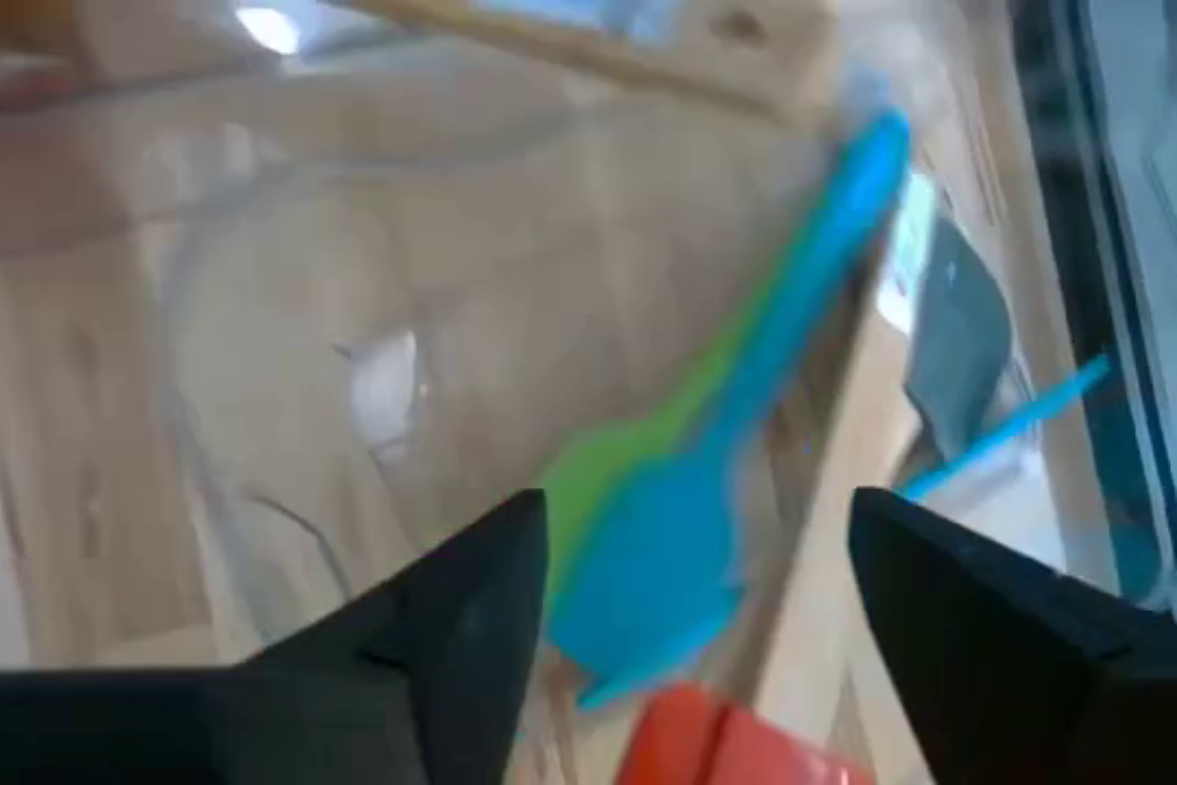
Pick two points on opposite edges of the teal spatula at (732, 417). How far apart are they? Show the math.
True size ≈ 22.1 cm
Edge pixels: (598, 703), (872, 123)
Size in pixels = √((872 - 598)² + (703 - 123)²) = 641 px
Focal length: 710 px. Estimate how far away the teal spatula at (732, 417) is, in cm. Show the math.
Distance from the camera = focal length × true size / size in pixels = 710 × 22.1 / 641 = 24.5 cm
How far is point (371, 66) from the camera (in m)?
0.22
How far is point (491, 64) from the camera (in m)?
0.23
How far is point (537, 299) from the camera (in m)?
0.23
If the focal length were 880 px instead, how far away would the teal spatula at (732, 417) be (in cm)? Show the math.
Distance from the camera = focal length × true size / size in pixels = 880 × 22.1 / 641 = 30.3 cm
